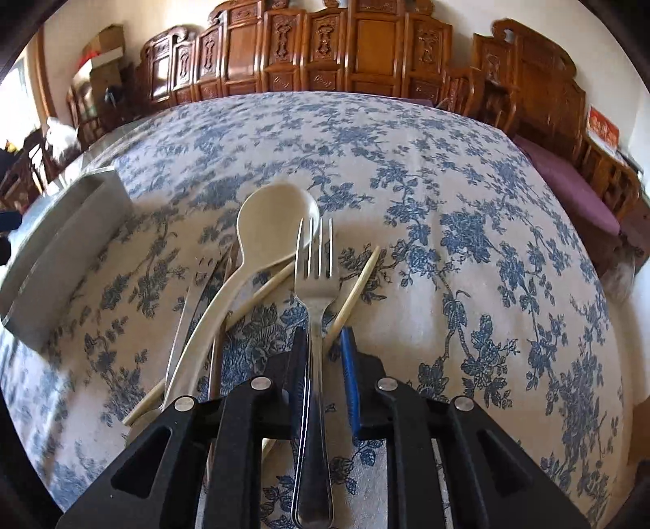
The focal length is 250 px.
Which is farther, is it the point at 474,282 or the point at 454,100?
the point at 454,100

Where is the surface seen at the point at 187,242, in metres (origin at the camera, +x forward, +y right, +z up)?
(0.179, -0.109, 0.026)

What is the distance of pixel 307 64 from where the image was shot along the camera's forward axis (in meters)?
0.90

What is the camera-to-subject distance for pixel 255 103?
1.466ft

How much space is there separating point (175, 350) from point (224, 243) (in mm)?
87

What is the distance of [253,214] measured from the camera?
16.4 centimetres

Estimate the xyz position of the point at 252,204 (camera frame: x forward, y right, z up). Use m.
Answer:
(0.166, -0.050, 0.049)

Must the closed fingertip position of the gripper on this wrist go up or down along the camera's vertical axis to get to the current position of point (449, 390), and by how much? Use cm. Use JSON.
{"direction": "down", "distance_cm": 2.4}

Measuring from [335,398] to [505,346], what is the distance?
0.357 ft

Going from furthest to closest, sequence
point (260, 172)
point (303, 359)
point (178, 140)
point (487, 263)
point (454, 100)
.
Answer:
point (454, 100)
point (178, 140)
point (260, 172)
point (487, 263)
point (303, 359)

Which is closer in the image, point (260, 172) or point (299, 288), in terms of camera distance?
point (299, 288)

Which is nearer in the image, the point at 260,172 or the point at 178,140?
the point at 260,172

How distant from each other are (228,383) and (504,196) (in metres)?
0.31

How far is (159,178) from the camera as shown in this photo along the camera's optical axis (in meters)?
0.26

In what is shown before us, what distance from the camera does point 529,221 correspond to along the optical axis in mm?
197

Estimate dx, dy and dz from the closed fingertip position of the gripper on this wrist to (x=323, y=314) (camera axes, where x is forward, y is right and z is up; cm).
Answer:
(0.7, -0.1, 1.5)

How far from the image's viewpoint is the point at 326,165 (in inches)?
9.63

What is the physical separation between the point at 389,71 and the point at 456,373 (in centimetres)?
123.0

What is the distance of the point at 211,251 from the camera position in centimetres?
17.2

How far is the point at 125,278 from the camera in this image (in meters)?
0.16

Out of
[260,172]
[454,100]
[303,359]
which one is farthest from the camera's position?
[454,100]

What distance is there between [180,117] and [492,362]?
0.73 metres

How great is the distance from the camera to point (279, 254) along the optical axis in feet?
0.52

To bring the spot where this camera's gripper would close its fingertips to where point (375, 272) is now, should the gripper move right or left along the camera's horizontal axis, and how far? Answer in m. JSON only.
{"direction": "right", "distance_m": 0.032}

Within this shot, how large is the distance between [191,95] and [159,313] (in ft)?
5.44

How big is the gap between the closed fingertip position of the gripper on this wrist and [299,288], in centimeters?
3.4

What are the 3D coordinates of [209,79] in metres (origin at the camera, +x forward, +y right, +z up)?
(1.025, -0.675, 1.146)
